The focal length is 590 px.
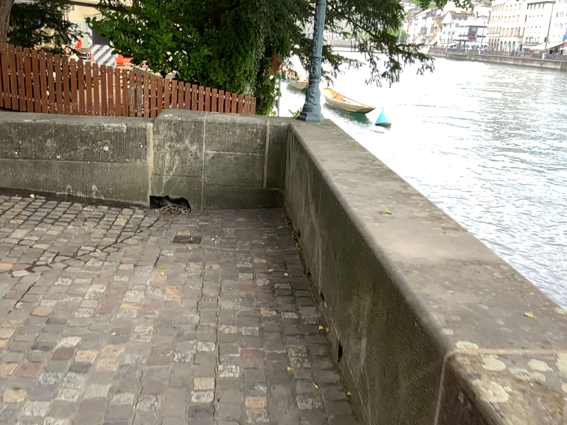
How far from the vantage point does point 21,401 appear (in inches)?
88.5

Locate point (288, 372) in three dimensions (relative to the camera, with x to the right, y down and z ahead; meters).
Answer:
(0.02, 0.70, 2.61)

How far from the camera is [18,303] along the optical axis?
304 cm

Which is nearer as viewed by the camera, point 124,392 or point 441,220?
point 124,392

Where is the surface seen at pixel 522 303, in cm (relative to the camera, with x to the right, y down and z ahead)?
(68, 26, 174)

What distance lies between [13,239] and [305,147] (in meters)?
2.09

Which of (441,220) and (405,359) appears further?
(441,220)

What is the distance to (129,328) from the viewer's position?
9.46ft

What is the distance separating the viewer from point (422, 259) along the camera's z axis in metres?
2.03

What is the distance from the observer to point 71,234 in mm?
4230

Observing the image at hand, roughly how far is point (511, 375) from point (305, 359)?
1.49m

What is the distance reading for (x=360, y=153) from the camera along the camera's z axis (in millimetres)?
3925

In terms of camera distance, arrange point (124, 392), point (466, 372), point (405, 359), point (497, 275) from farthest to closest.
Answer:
point (124, 392), point (497, 275), point (405, 359), point (466, 372)

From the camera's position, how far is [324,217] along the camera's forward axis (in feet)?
10.5

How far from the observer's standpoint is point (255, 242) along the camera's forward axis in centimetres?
442

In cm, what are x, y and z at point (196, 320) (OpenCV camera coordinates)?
(-44, 55, 303)

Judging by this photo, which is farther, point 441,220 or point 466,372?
point 441,220

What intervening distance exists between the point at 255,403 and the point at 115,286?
1.36 meters

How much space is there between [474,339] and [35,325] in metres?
2.14

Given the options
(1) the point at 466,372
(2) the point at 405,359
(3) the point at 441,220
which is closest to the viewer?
(1) the point at 466,372

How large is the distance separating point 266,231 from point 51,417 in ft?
8.96

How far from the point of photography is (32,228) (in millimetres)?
4248

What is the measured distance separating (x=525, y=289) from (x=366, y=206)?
916mm
